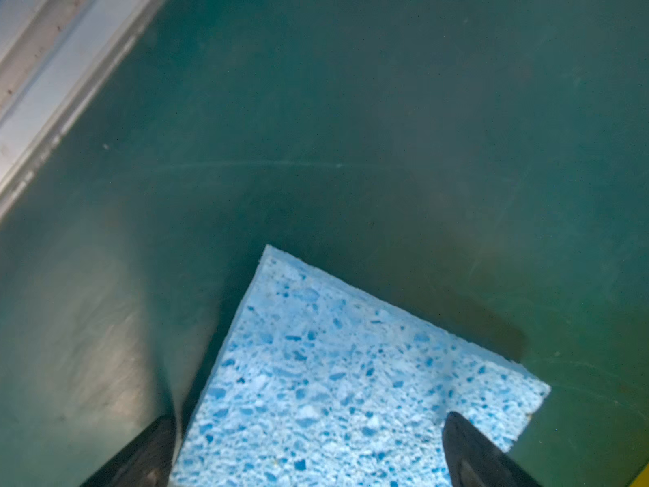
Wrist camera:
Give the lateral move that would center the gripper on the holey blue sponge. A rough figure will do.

About 1 cm right, I think.

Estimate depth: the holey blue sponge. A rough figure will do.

The camera is 9 cm from the holey blue sponge.

